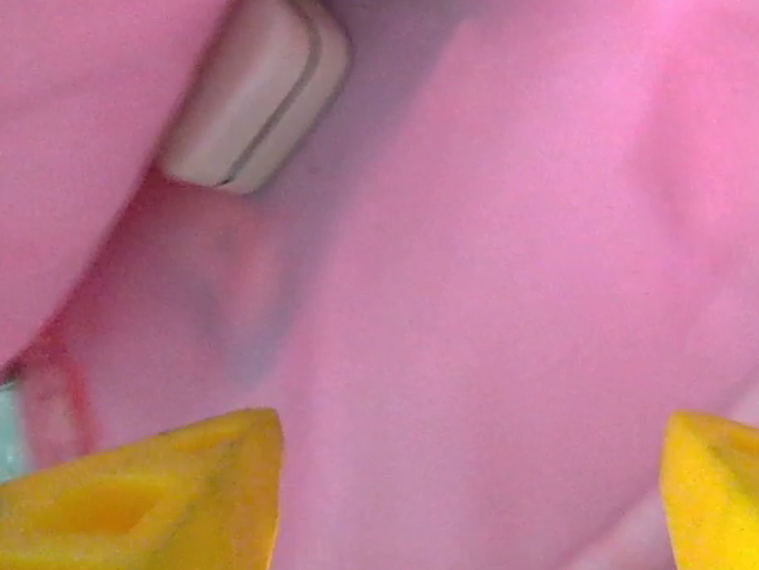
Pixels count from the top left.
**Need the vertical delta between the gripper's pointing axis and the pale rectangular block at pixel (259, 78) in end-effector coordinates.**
Up by 2.1 centimeters

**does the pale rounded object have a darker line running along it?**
yes, a dark line runs along its side.

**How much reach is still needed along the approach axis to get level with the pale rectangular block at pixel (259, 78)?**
11.5 centimeters

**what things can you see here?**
a pink surface that looks like cloth, a pale rounded object with a groove, two yellow gripper jaws, and a bit of something pale green with a reddish patch beside it at the left edge.

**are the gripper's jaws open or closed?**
open

